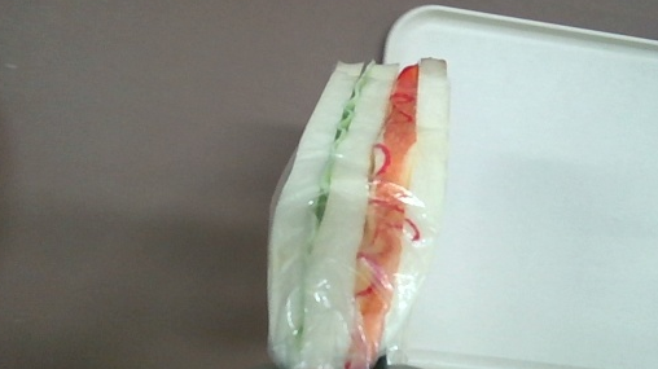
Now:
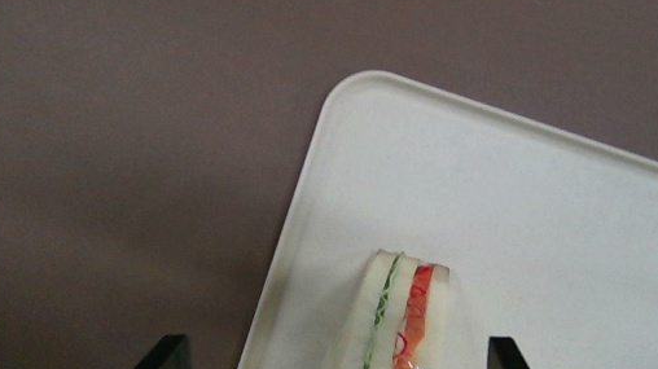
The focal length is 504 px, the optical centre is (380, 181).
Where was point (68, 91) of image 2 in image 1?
[157, 70]
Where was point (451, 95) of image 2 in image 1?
[493, 16]
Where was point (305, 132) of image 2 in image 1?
hidden
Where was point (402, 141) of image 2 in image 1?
[457, 64]
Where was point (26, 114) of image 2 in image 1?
[124, 97]
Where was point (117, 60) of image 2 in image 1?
[195, 35]
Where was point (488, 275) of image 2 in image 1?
[550, 166]
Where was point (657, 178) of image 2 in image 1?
out of view
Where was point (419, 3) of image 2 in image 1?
out of view
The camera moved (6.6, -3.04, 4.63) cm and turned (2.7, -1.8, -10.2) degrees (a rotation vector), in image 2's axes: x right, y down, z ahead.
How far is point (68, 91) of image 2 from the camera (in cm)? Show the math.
Same point in image 1: (157, 70)
Lens distortion: small
Corrected for the turn = (157, 70) rotated by (-2.7, 1.8, 10.2) degrees = (198, 60)
Disparity in x = 198 - 68 = 130 px
Pixels from centre = 198 - 380 = -182 px
Depth = (focal length * move right - pixels from centre * move ahead) / disparity = (504 * 6.6 - (-182) * 4.63) / 130 = (3326.4 - (-842.66)) / 130 = 4169.06 / 130 = 32.1 cm
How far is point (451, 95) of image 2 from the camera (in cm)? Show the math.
Same point in image 1: (493, 16)
Lens distortion: small
Corrected for the turn = (493, 16) rotated by (-2.7, 1.8, 10.2) degrees = (533, 64)
Disparity in x = 533 - 451 = 82 px
Pixels from centre = 533 - 380 = 153 px
Depth = (focal length * move right - pixels from centre * move ahead) / disparity = (504 * 6.6 - 153 * 4.63) / 82 = (3326.4 - 708.39) / 82 = 2618.01 / 82 = 31.9 cm
